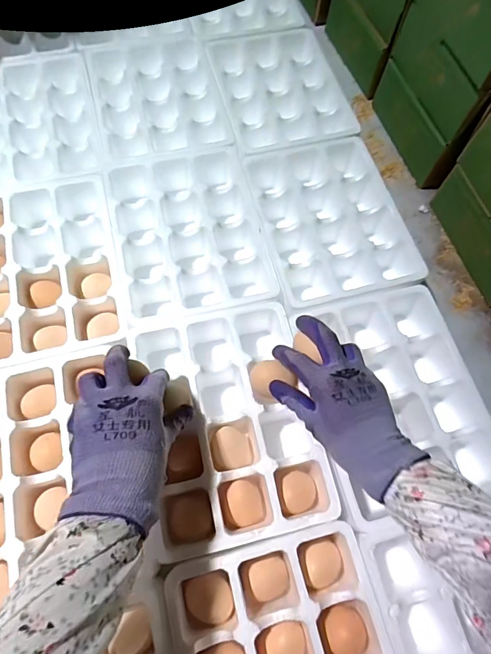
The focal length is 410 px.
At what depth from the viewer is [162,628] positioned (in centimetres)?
36.1

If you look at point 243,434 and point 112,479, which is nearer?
point 112,479

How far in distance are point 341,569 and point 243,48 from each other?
0.757m

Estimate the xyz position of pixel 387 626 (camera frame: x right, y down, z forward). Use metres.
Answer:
(0.130, 0.273, 0.374)

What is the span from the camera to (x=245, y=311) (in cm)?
49.0

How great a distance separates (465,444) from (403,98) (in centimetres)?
52.3

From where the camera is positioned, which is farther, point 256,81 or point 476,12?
point 256,81

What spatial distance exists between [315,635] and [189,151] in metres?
0.582

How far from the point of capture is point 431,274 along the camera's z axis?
611 mm

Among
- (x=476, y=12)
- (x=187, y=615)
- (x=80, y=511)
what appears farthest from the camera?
(x=476, y=12)

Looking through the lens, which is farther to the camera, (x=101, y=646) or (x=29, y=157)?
(x=29, y=157)

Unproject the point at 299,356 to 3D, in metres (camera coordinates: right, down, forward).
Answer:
(0.053, 0.029, 0.401)

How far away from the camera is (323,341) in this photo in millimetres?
393

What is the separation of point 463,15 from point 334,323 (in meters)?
0.394

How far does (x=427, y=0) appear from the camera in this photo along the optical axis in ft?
1.749

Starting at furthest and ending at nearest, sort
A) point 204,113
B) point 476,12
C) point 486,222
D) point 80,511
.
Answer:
point 204,113, point 486,222, point 476,12, point 80,511

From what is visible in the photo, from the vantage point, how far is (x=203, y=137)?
596 mm

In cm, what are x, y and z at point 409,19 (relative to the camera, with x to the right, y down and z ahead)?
(23.1, -43.3, 57.8)

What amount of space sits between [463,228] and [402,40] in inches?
11.58

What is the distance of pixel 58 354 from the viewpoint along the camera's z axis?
461 millimetres

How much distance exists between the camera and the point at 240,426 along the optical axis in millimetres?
487

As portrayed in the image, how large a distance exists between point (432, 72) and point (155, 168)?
1.326 feet

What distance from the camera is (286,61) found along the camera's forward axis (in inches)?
26.40
